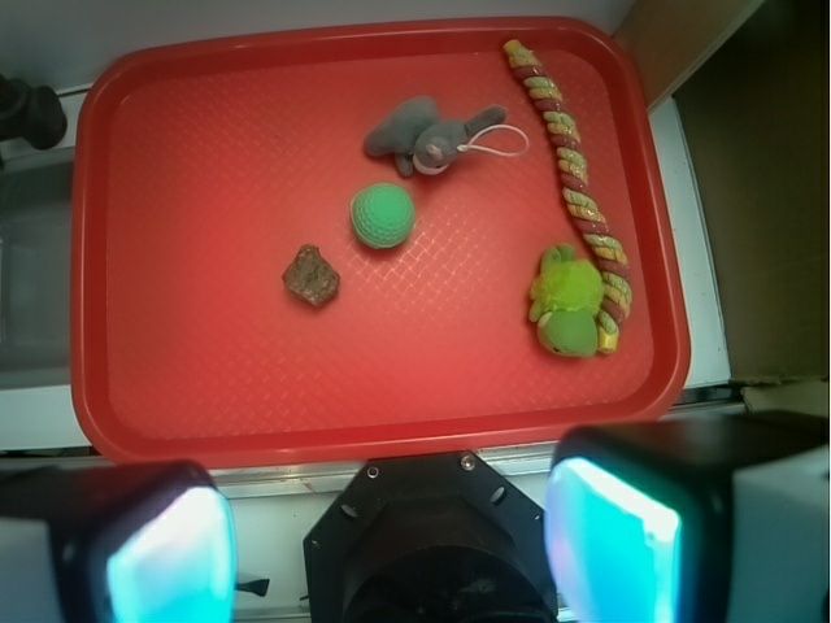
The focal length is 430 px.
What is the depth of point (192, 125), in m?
0.305
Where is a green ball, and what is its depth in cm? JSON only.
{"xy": [383, 214], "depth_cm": 26.3}
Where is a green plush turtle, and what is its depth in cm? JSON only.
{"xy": [566, 299], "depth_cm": 26.5}
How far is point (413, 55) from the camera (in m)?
0.312
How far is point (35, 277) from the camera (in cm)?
29.5
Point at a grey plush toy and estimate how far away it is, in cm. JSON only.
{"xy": [423, 136], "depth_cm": 26.8}
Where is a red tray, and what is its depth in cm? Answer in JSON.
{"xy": [221, 390], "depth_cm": 28.8}
